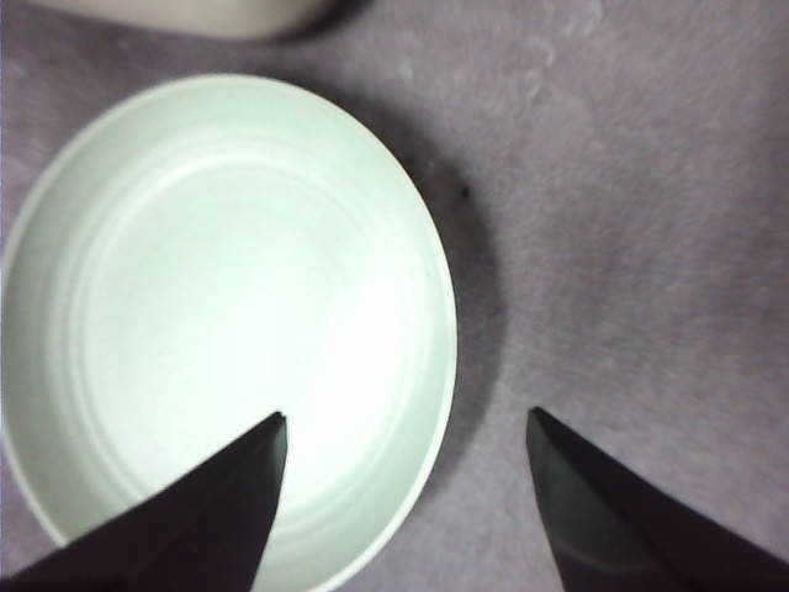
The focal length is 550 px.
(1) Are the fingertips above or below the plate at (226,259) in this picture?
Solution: The fingertips appear below the plate at (226,259) in the picture.
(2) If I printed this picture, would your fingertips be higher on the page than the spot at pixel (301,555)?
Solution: Yes.
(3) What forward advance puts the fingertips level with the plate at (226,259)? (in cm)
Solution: The forward distance from the fingertips along the gripper's pointing direction to the plate at (226,259) is 11.6 cm.
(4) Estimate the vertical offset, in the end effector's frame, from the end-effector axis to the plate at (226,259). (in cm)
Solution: In the tool frame, the plate at (226,259)'s up/down displacement from the approach line is 0.2 cm up.
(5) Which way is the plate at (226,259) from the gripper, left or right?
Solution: Measured against the claw, the plate at (226,259) lies left.
